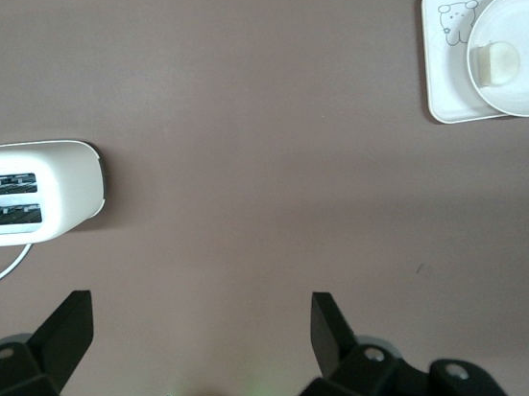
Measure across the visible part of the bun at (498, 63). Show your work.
Real size ≈ 6.7 cm
Edge pixels: (498, 42), (498, 85)
Apparent size = 85 − 42 = 43 px
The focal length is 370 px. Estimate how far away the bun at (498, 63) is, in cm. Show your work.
Distance = focal length × real size / apparent size = 370 × 6.7 / 43 = 57.7 cm
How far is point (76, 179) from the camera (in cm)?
53.2
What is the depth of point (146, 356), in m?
0.694
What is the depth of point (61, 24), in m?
0.611
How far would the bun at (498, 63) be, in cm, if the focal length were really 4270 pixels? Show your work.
Distance = focal length × real size / apparent size = 4270 × 6.7 / 43 = 665.3 cm
